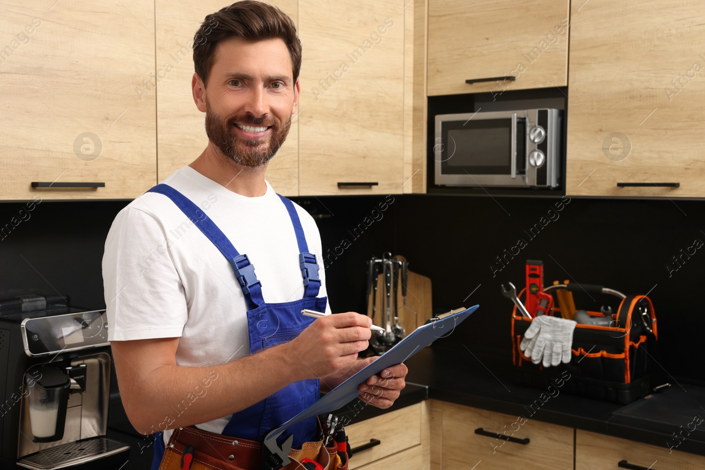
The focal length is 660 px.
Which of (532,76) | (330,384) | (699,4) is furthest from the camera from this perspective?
(532,76)

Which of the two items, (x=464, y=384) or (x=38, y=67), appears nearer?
(x=38, y=67)

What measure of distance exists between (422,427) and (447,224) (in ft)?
2.82

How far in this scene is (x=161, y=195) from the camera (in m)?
1.03

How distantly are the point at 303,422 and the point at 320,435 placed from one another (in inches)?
3.1

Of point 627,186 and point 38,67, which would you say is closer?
point 38,67

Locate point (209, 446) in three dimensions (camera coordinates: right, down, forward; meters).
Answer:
(-0.22, 0.33, 1.03)

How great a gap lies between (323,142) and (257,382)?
3.91 feet

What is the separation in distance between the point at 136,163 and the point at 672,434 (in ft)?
4.82

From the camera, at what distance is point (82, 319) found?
57.8 inches

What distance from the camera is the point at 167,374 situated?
91 centimetres

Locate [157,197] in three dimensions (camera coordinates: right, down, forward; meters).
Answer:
(-0.30, -0.06, 1.02)

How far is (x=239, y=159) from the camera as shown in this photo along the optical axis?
110cm

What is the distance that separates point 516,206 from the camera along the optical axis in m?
2.41

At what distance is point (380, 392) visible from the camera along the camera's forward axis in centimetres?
111

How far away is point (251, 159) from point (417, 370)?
1.38 metres

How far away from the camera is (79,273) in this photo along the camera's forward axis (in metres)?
1.83

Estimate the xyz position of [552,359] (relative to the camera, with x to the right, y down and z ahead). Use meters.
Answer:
(0.59, 0.37, 1.95)

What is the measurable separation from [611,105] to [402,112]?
683mm

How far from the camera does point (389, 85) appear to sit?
7.27 ft

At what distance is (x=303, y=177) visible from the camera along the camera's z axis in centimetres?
197

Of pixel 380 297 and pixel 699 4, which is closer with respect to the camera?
pixel 699 4

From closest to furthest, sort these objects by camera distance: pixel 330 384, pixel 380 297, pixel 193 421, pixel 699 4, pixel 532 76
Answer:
pixel 193 421, pixel 330 384, pixel 699 4, pixel 532 76, pixel 380 297
